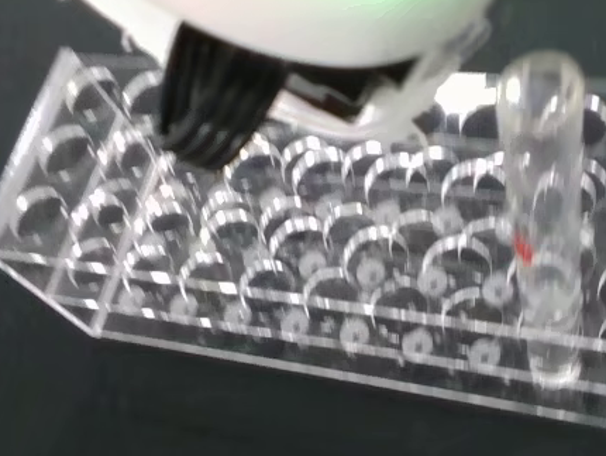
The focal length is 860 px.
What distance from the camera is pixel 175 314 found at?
1.080 feet

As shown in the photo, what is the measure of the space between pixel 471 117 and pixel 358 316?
0.09 m

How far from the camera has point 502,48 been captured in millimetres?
350

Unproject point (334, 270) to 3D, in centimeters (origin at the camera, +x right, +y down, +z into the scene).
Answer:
(1.2, 1.6, 31.7)

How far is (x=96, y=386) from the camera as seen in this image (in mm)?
333

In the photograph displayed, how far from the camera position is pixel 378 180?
0.33 metres

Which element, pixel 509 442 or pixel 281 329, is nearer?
pixel 509 442

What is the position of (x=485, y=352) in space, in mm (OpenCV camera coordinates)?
(62, 43, 290)

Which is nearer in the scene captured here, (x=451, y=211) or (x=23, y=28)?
(x=451, y=211)

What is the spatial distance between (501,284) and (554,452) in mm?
59

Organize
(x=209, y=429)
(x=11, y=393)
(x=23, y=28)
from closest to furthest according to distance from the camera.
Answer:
1. (x=209, y=429)
2. (x=11, y=393)
3. (x=23, y=28)

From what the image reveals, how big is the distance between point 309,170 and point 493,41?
0.307ft

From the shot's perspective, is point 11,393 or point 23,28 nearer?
point 11,393

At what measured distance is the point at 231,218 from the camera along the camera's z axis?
33.9 cm

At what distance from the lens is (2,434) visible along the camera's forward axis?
33.5 centimetres

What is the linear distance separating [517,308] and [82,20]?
0.857ft

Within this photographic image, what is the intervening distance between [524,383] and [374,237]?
0.08m

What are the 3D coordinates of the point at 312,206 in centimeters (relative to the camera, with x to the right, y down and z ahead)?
(0.4, -0.8, 33.2)

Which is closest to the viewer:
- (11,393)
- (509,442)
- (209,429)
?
(509,442)

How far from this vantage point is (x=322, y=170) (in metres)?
0.34

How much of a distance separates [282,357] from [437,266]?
0.216 feet

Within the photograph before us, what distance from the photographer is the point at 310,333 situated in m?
0.31

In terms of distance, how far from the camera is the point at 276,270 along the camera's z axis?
32.4 centimetres
